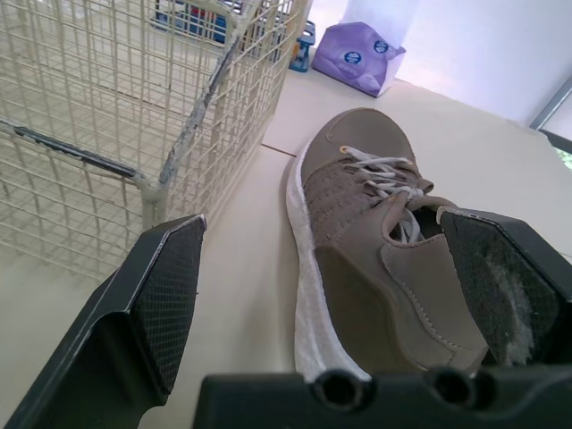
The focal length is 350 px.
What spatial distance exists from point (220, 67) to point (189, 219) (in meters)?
0.049

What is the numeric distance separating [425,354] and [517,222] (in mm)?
64

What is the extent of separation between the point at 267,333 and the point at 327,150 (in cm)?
13.8

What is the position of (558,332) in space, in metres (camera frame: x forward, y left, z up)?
(0.059, -0.047, -0.021)

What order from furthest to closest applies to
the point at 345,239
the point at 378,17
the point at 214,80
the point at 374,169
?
the point at 378,17
the point at 374,169
the point at 345,239
the point at 214,80

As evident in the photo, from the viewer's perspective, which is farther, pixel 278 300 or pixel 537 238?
pixel 278 300

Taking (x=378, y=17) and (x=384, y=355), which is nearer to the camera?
(x=384, y=355)

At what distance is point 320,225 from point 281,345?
6.7cm

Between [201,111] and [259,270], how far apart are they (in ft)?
0.443

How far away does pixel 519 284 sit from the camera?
0.066 m

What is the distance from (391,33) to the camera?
0.505 metres

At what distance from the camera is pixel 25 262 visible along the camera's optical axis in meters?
0.174

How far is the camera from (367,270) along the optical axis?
13.8 centimetres

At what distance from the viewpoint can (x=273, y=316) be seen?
0.196 meters

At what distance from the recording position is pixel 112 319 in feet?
0.191

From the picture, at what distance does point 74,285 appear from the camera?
0.568ft

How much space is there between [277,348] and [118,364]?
13.3cm

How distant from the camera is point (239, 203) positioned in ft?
0.835

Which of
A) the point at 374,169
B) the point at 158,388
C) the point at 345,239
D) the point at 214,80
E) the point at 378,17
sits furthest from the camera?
the point at 378,17

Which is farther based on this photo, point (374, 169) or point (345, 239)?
point (374, 169)

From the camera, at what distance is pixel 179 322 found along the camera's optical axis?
0.080 metres

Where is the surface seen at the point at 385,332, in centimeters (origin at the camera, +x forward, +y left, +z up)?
(12.6, -3.6, -4.4)

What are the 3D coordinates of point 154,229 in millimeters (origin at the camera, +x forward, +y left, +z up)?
(81, 31, -4)
